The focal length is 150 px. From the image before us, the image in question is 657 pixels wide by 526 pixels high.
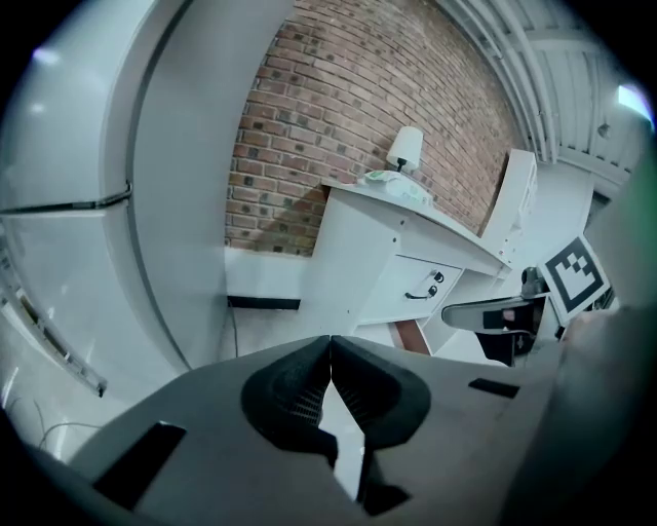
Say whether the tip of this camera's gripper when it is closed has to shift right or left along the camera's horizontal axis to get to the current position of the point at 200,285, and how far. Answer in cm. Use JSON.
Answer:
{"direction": "left", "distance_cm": 39.5}

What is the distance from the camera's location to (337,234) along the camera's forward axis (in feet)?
1.790

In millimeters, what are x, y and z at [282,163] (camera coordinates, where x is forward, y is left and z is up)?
(623, 207, 433)

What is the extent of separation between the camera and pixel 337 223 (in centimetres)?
55.8

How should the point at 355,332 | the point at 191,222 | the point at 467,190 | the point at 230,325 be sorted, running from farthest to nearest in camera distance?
the point at 467,190 → the point at 230,325 → the point at 355,332 → the point at 191,222

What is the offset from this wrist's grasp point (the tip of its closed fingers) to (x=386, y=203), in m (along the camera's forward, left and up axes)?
(0.199, -0.114, 0.172)

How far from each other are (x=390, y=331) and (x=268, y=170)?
0.882m

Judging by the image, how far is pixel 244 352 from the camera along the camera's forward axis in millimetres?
652

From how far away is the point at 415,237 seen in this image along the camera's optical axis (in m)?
0.282

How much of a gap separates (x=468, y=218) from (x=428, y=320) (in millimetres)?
1388

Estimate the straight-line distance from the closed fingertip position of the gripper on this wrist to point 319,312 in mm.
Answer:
522

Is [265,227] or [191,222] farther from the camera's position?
[265,227]

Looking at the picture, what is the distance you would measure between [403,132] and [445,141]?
19.16 inches

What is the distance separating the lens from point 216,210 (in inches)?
18.34

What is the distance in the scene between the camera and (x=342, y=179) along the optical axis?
738mm

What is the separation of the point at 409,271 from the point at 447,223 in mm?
153

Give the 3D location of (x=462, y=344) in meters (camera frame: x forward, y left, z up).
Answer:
(1.054, -1.207, -0.766)

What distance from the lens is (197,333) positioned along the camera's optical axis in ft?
1.160

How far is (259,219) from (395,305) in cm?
69.1

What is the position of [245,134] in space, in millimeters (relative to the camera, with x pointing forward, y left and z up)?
(511, 353, 536)

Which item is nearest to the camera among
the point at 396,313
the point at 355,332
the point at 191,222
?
the point at 191,222

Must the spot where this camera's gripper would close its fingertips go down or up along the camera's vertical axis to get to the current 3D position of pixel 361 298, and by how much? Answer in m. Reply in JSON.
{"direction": "down", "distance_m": 0.036}

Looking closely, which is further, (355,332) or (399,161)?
(399,161)

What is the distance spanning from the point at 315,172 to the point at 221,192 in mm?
426

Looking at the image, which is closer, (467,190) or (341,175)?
(341,175)

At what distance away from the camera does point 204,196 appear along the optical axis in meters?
0.347

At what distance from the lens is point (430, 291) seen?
0.362 metres
